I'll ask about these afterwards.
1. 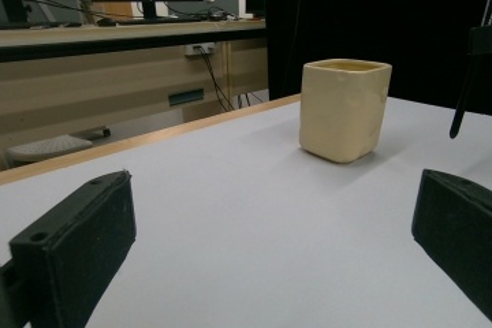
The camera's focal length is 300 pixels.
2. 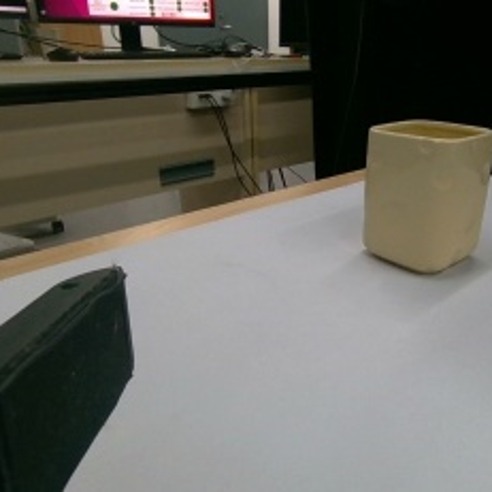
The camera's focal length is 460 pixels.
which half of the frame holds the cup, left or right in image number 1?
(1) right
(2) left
(1)

